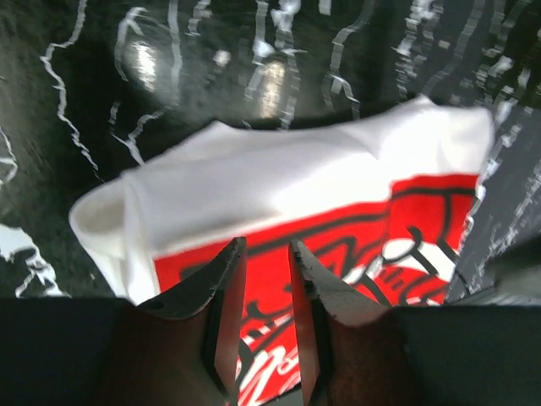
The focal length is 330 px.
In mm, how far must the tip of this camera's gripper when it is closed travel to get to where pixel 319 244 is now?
60

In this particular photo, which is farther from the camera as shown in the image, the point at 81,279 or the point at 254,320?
the point at 254,320

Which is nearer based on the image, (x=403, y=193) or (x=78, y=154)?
(x=78, y=154)

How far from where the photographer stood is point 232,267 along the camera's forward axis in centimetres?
10.8

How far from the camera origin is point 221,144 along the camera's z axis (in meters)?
0.159

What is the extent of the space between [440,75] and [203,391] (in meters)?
0.244

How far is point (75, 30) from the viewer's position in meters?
0.118

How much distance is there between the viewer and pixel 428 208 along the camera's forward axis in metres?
0.249

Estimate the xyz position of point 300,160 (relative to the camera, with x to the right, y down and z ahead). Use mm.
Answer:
(14, -22, 161)

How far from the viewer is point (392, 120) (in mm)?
200

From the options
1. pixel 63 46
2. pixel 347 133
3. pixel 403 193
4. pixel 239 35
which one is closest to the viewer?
pixel 63 46

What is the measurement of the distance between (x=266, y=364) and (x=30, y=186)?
19.6 centimetres

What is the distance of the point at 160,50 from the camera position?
13.4 centimetres

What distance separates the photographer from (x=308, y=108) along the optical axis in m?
0.185

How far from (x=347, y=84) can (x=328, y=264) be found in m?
0.112

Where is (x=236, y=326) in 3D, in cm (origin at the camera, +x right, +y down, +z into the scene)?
(-1.2, 4.2, 11.3)

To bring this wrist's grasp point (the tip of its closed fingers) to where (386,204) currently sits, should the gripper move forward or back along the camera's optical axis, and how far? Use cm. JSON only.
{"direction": "forward", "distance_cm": 6.2}

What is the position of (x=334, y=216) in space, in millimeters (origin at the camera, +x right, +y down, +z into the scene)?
(36, 6, 193)

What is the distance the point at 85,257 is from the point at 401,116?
195 mm

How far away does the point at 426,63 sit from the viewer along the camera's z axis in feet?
0.706

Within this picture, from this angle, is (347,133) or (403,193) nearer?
(347,133)

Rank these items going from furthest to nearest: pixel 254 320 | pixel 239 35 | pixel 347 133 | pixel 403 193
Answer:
pixel 403 193, pixel 254 320, pixel 347 133, pixel 239 35

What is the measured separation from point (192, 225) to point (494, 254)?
0.466 metres

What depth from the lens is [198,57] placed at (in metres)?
0.143

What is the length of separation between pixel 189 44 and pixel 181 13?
0.012 metres

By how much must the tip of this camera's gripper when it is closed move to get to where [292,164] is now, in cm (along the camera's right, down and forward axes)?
(1.2, -3.9, 1.0)

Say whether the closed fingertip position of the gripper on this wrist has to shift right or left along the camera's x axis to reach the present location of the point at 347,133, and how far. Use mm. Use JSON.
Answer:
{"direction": "right", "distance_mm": 44}
